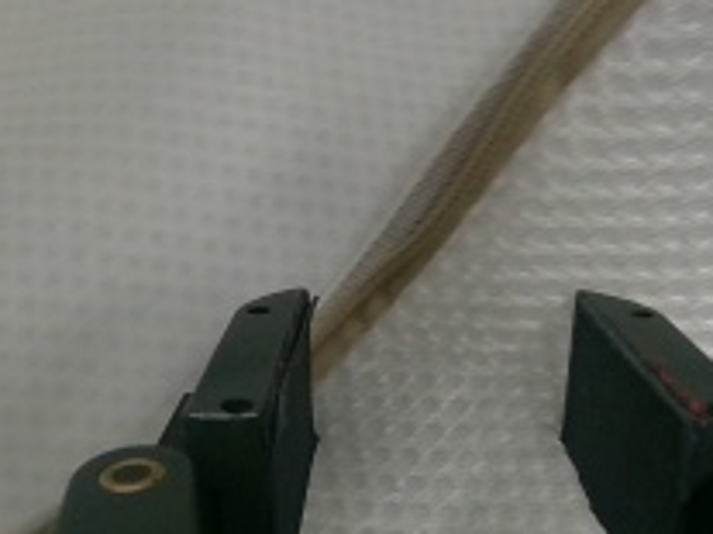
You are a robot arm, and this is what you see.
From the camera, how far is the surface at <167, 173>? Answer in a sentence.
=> Judging by eye, the surface at <167, 173> is 14.7 cm from the camera.
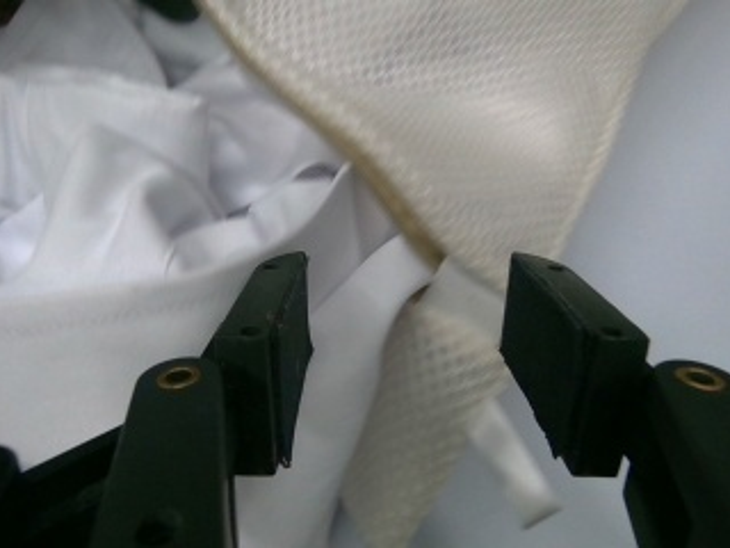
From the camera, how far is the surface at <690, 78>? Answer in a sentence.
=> Judging by eye, the surface at <690, 78> is 25.1 cm from the camera.
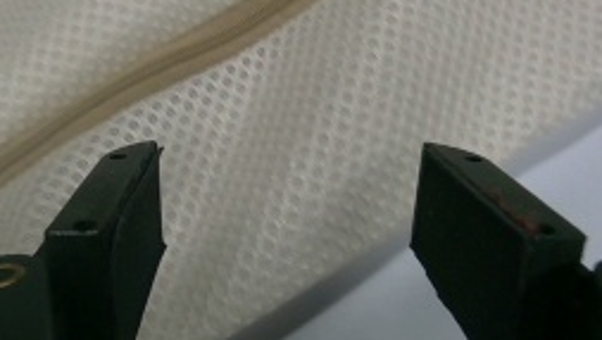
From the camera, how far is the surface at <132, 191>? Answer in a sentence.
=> Judging by eye, the surface at <132, 191> is 8.1 cm from the camera.
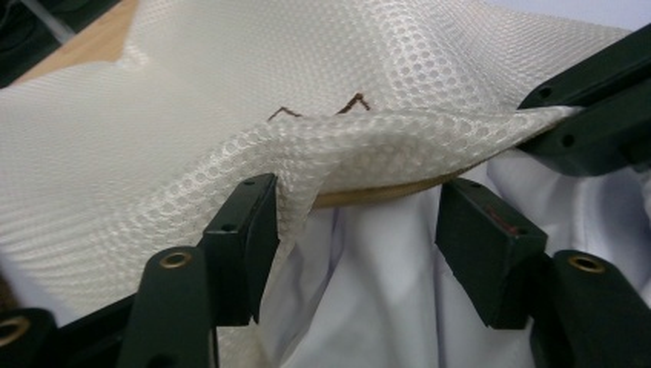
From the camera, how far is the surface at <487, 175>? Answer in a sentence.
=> Judging by eye, the surface at <487, 175> is 19.8 cm from the camera.
